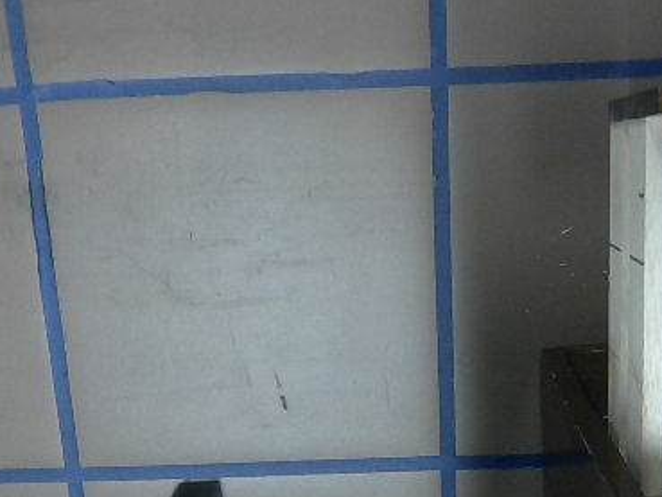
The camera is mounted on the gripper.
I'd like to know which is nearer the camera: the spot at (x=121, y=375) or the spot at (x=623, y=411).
spot at (x=623, y=411)
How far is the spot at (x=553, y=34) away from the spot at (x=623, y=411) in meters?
0.222
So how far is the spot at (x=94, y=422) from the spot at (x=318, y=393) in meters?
0.143
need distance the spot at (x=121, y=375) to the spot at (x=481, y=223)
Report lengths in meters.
0.241
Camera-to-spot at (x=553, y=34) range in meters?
0.471
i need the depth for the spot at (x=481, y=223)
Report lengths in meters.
0.492
